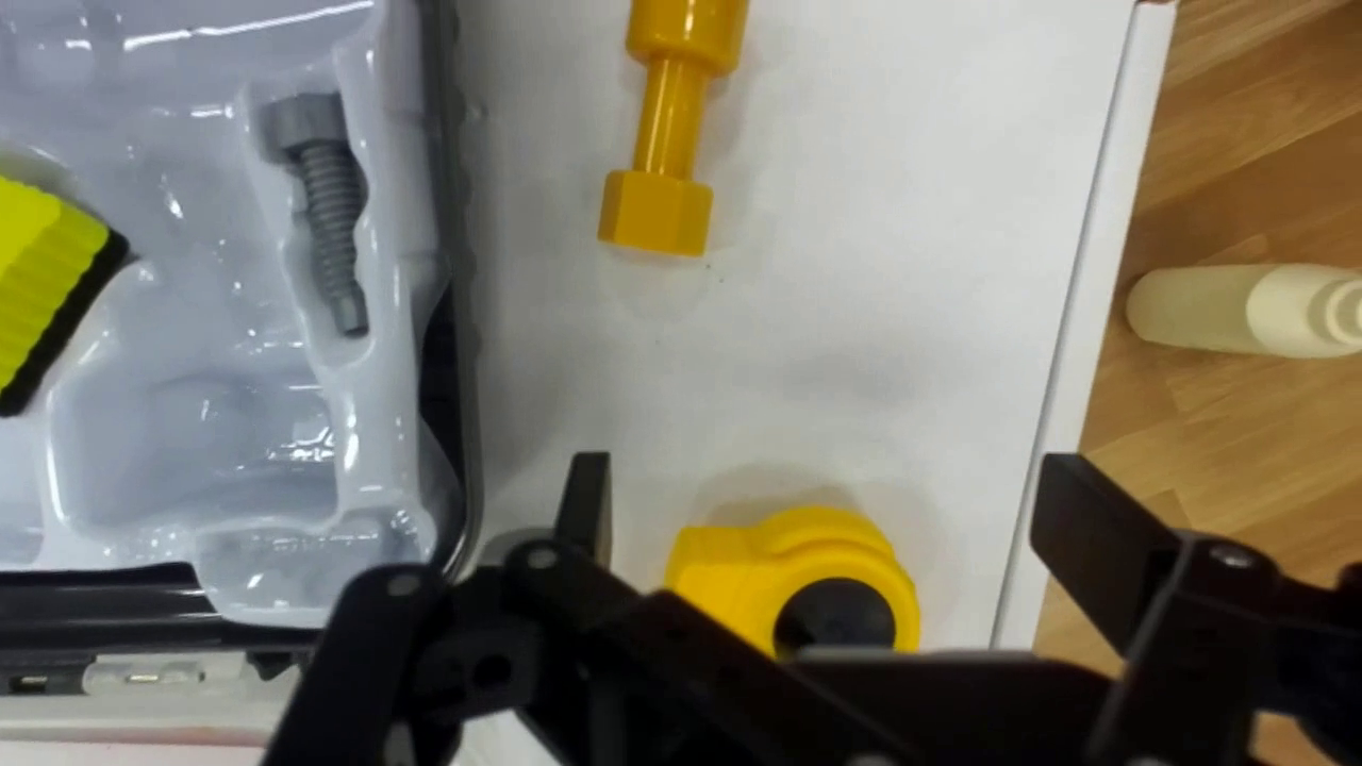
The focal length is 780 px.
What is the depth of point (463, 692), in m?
0.11
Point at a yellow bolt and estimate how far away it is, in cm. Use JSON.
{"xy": [670, 127], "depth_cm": 19.1}
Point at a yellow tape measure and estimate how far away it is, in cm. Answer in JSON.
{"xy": [759, 578], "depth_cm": 18.8}
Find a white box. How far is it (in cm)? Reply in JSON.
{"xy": [873, 307], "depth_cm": 21.3}
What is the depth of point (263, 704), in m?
0.20
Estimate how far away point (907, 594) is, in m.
0.19
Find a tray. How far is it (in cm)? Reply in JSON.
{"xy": [229, 307], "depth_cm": 20.9}
